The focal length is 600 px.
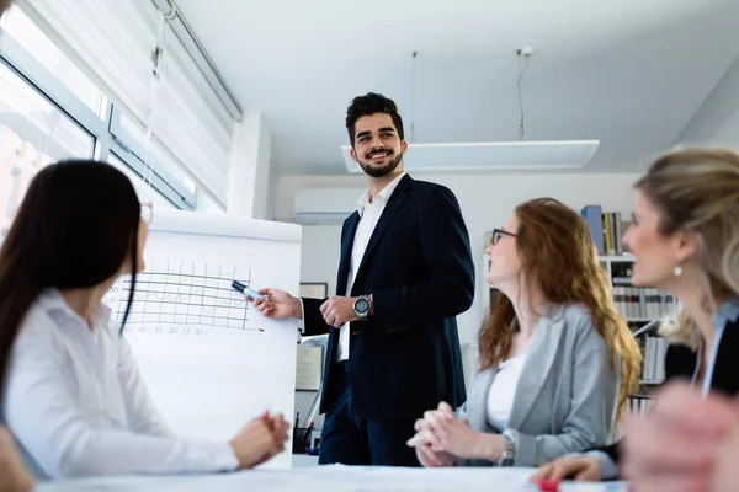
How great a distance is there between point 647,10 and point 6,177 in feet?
9.16

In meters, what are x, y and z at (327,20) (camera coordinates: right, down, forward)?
(-0.21, -1.11, 2.97)

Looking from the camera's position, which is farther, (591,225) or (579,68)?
(591,225)

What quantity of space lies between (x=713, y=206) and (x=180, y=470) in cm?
82

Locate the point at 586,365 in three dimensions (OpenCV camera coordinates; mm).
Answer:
(411, 227, 1141)

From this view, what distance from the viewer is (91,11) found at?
223cm

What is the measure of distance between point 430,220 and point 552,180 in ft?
11.0

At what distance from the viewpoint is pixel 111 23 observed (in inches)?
93.0

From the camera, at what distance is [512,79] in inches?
138

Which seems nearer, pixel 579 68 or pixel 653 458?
pixel 653 458

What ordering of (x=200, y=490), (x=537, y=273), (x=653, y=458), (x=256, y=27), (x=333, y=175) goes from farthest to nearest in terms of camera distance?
(x=333, y=175) > (x=256, y=27) > (x=537, y=273) > (x=200, y=490) > (x=653, y=458)

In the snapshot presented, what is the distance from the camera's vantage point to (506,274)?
134 centimetres

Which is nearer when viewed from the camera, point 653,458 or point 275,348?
point 653,458

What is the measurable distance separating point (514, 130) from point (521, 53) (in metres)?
0.98

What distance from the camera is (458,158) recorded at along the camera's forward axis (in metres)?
3.30

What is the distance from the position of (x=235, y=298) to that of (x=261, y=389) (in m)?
0.28

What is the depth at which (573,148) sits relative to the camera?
3141 mm

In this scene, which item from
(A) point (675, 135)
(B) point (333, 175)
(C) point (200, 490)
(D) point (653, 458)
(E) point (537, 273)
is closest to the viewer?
(D) point (653, 458)

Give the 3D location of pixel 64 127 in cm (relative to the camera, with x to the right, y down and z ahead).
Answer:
(-120, -47, 237)

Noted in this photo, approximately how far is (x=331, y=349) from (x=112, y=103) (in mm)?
1569

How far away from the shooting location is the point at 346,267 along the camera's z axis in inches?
71.6

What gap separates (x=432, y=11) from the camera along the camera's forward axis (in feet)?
9.48

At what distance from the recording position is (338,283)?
1796mm
